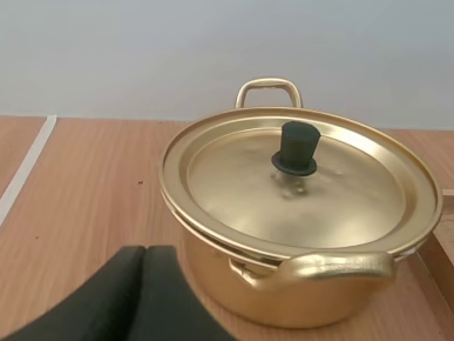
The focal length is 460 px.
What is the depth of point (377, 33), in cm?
44.3
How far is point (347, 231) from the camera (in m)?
0.241
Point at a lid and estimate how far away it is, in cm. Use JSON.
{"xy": [279, 182], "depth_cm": 26.8}
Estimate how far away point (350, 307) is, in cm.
25.7
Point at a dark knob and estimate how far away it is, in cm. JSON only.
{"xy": [300, 138], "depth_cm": 26.8}
